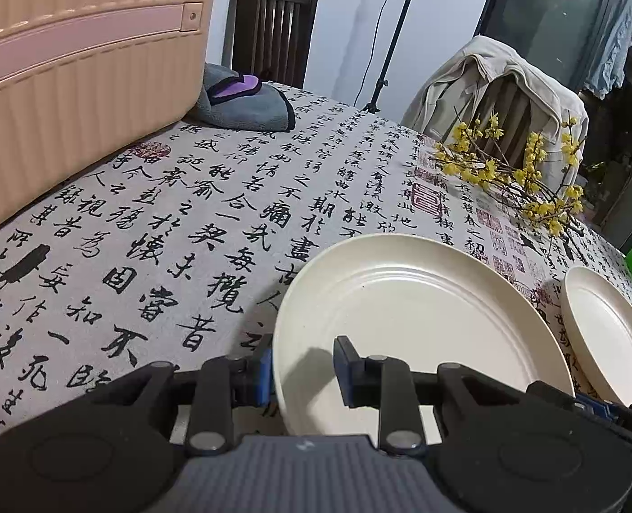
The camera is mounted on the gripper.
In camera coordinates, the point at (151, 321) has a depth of 16.5 centimetres.
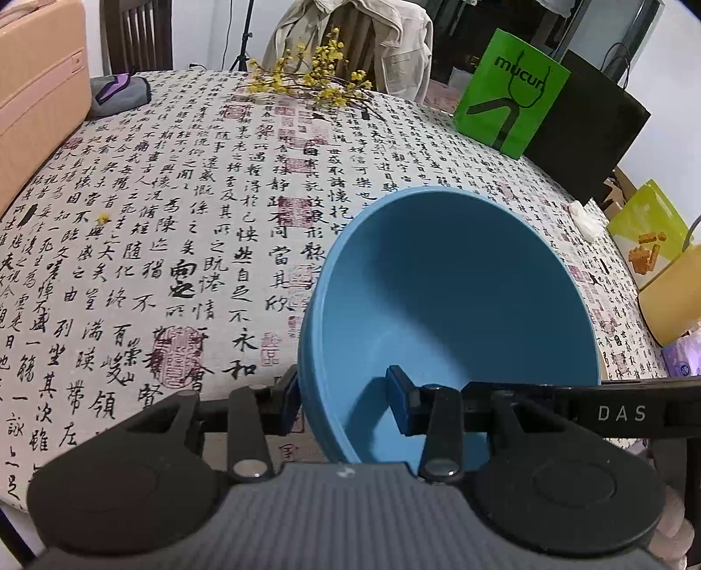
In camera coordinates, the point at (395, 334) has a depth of 17.0 centimetres.
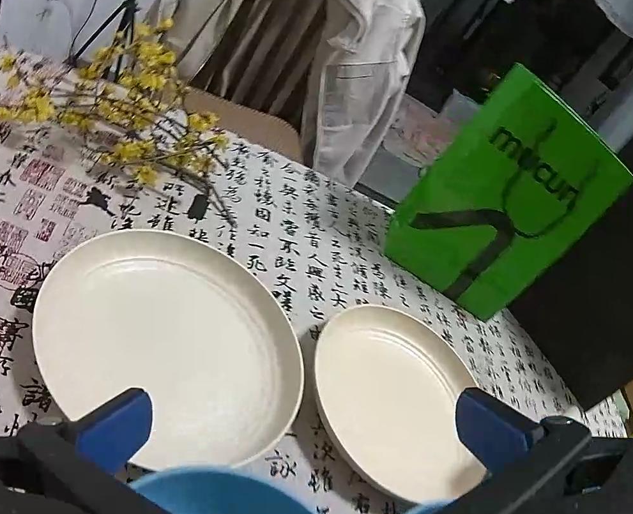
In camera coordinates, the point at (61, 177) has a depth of 39.1 centimetres.
